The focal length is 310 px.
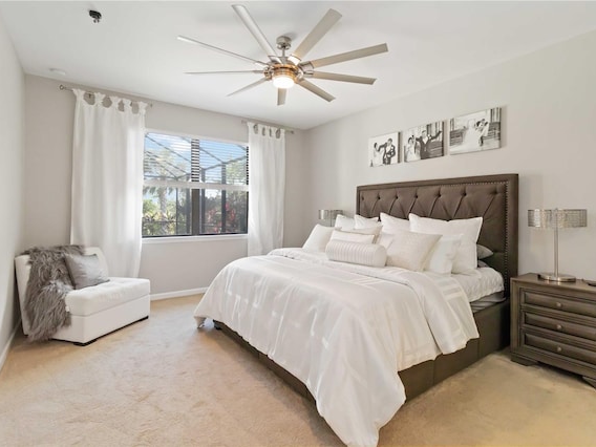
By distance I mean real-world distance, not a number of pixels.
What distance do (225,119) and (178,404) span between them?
3.87m

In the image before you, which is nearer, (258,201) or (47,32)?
(47,32)

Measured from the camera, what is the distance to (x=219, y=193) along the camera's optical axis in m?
4.81

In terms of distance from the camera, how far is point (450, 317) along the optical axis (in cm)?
205

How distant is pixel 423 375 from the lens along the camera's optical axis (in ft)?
6.50

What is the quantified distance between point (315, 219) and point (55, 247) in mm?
3544

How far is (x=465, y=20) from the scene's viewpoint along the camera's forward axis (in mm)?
2337

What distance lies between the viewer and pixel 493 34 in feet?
8.23

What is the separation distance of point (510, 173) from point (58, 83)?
16.0 feet

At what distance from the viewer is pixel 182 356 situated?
2591 millimetres

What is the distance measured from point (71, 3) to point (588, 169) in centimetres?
410

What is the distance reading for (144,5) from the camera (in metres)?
2.24

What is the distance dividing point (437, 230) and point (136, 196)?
3526 mm

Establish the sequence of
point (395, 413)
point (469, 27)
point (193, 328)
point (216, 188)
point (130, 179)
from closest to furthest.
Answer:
point (395, 413) → point (469, 27) → point (193, 328) → point (130, 179) → point (216, 188)

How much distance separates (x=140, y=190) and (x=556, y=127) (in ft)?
14.5

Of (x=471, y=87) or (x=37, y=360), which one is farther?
(x=471, y=87)

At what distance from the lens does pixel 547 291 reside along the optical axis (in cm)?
233

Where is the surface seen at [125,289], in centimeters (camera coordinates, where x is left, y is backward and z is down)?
(174, -317, 66)

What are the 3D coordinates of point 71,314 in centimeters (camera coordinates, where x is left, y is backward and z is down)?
(200, -279, 80)

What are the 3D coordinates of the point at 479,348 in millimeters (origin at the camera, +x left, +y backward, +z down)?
(-1420, -2451, 984)

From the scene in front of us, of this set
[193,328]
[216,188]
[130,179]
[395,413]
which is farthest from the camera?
[216,188]

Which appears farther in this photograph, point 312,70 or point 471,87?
point 471,87

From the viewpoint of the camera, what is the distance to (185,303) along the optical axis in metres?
4.09
